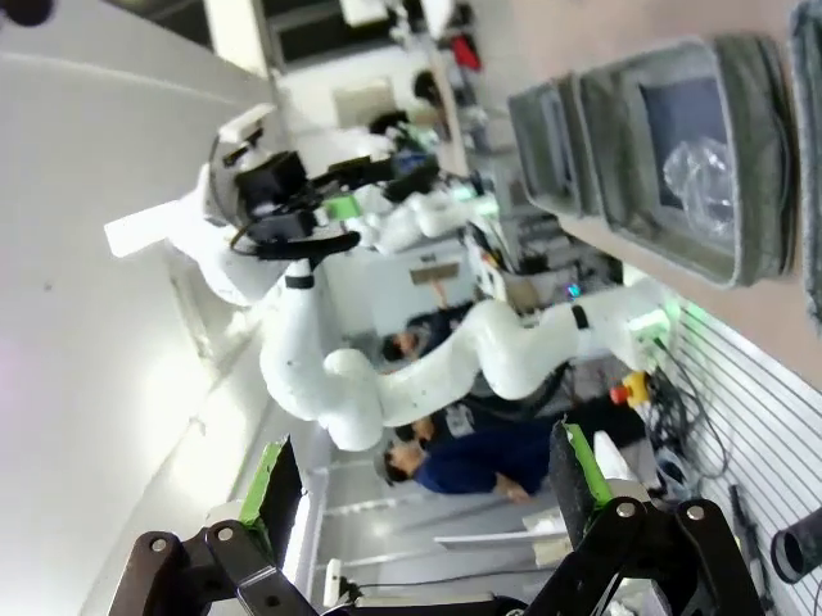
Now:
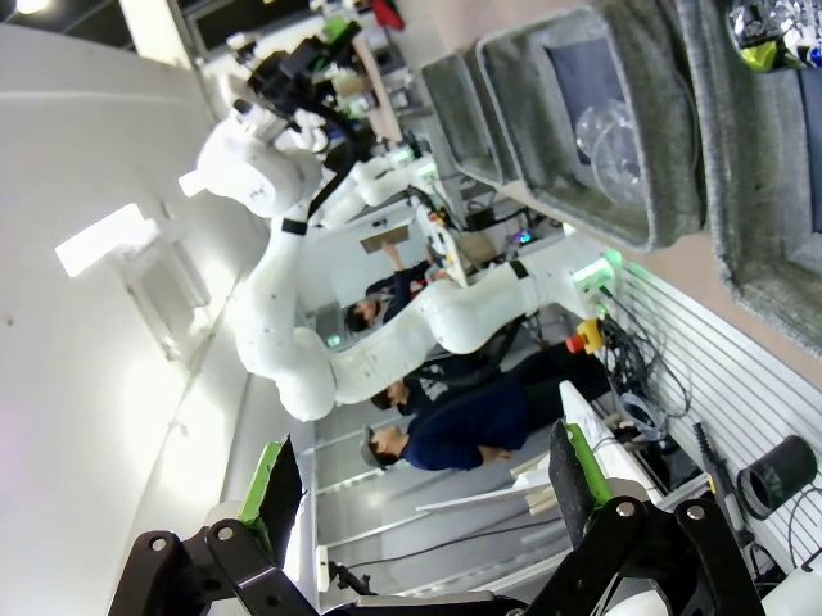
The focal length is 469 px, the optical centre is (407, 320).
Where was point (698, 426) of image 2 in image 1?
[732, 488]
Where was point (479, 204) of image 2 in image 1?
[533, 251]
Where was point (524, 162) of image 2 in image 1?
[606, 196]
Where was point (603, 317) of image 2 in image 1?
[653, 369]
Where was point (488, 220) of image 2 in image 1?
[541, 266]
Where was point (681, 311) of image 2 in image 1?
[733, 368]
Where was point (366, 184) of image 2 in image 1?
[425, 214]
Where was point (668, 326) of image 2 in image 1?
[717, 384]
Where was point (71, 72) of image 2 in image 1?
[148, 57]
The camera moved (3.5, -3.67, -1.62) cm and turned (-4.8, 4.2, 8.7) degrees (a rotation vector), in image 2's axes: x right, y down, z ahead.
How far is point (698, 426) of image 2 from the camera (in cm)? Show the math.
Same point in image 1: (732, 488)
Lens distortion: too large to triangulate
Depth: about 73.3 cm
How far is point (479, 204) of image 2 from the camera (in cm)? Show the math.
Same point in image 1: (533, 251)
Lens distortion: small
With the camera's turn undone = (533, 251) rotated by (4.8, -4.2, -8.7) degrees = (484, 196)
Parallax in y = 196 - 204 = -8 px, too small to triangulate
Depth: about 242.6 cm
